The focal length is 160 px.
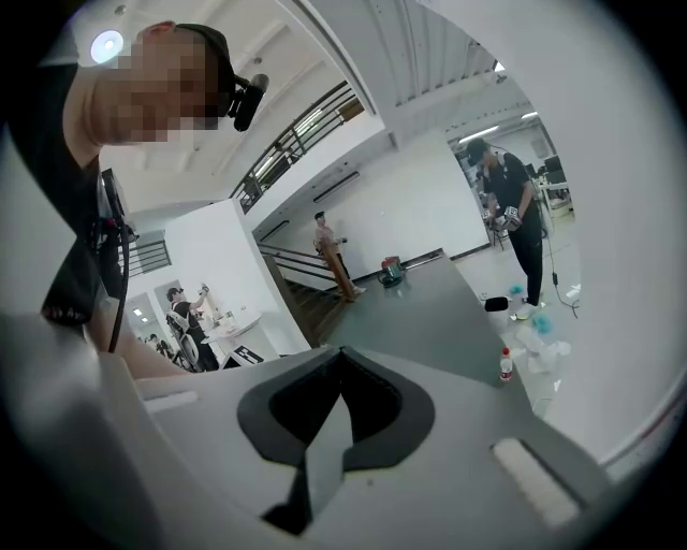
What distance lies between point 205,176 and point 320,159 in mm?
5868

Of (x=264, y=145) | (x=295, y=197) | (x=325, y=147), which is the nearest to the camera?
(x=325, y=147)

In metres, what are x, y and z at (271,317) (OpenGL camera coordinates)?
(-0.825, -0.544, -1.704)

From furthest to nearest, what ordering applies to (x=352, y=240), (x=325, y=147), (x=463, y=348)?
1. (x=352, y=240)
2. (x=325, y=147)
3. (x=463, y=348)

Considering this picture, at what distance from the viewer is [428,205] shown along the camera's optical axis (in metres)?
3.155

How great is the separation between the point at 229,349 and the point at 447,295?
8.475ft

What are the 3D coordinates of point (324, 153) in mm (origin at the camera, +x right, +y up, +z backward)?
(-334, 1997, -2437)

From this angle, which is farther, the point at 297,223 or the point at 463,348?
the point at 297,223

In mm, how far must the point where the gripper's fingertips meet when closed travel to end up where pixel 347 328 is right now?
2189

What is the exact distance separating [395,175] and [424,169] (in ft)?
2.119

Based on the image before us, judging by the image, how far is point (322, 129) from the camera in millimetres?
2546

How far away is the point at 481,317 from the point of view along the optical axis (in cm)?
108.8

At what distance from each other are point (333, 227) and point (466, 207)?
124.00 inches

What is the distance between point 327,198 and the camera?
154.57 inches

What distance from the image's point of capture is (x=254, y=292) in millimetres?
1690

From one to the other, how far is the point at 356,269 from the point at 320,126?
132.22 inches

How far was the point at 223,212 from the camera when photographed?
160.8 centimetres

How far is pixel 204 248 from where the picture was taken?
1962mm

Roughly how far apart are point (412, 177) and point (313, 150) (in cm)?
211.3

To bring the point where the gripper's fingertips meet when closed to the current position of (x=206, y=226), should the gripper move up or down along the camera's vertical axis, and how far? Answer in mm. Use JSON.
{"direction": "up", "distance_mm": 652}

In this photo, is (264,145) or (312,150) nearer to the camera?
(312,150)

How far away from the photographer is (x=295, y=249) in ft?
15.491

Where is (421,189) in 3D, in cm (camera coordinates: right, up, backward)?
(166.4, 172.0, -311.2)

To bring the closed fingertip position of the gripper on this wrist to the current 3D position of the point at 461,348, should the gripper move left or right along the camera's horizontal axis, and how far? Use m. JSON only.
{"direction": "right", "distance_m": 0.844}

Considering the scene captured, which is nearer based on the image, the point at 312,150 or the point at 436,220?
the point at 312,150

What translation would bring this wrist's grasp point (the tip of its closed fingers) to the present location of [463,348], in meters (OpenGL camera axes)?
(0.854, -0.512, -0.831)

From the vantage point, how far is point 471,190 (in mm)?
2710
